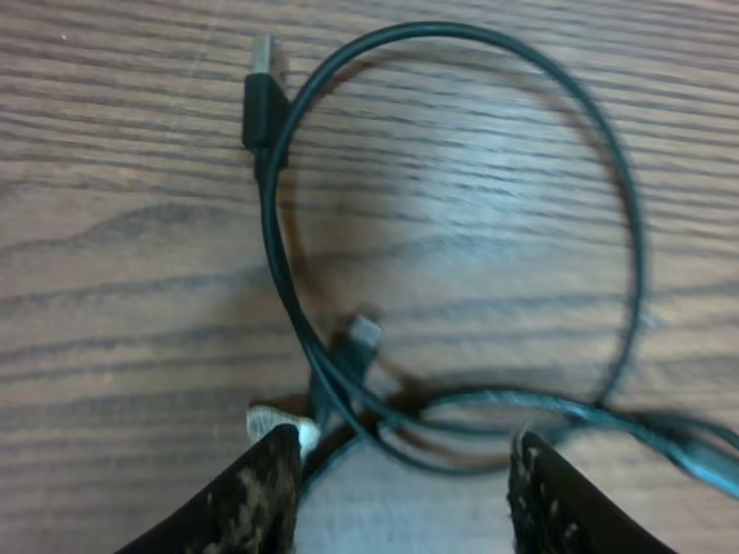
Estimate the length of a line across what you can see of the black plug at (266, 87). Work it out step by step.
Physical span ≈ 3.8 cm
Endpoints: (262, 174), (269, 36)
Span in pixels = √((269 - 262)² + (174 - 36)²) = 138 px
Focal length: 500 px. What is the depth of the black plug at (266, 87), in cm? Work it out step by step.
Distance = focal length × physical span / span in pixels = 500 × 3.8 / 138 = 13.8 cm
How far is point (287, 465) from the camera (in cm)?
8.5
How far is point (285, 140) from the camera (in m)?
0.14
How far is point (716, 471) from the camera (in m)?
0.15
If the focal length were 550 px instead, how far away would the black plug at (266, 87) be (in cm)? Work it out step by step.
Distance = focal length × physical span / span in pixels = 550 × 3.8 / 138 = 15.1 cm
